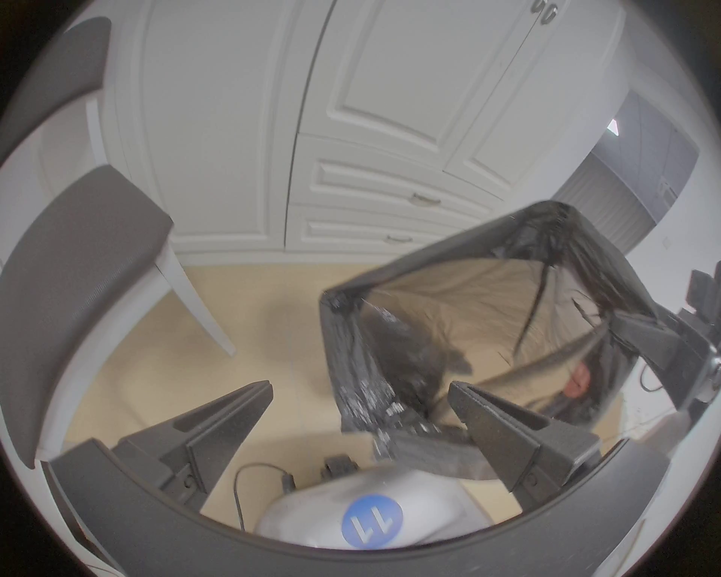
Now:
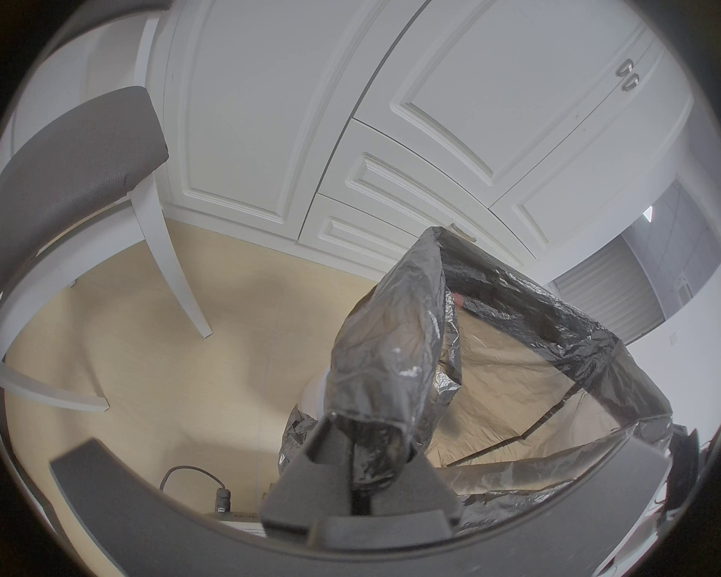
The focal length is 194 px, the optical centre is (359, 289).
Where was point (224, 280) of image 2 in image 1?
[232, 302]
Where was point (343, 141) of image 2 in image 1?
[296, 155]
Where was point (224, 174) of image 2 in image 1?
[204, 213]
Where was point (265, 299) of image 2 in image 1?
[273, 308]
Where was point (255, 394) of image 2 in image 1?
[290, 389]
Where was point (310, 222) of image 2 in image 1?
[290, 230]
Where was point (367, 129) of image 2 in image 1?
[314, 139]
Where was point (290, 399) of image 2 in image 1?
[320, 383]
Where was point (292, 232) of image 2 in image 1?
[277, 243]
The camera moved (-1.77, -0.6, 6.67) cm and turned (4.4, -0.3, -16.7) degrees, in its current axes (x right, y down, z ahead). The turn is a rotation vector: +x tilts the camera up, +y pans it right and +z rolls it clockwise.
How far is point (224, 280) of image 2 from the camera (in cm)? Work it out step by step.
In image 1: (232, 302)
Lens distortion: too large to triangulate
Depth by eye: about 47.5 cm
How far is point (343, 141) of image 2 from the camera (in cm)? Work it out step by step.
In image 1: (296, 155)
Lens distortion: too large to triangulate
Depth by eye: about 32.0 cm
